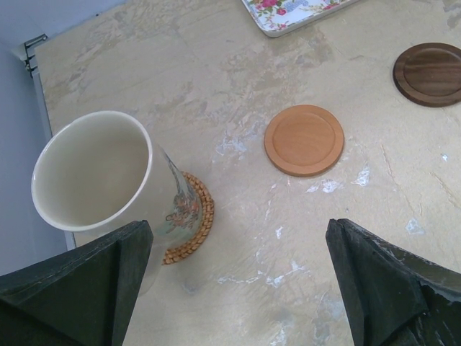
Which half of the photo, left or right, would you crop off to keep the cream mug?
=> right
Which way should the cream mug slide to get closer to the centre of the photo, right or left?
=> right
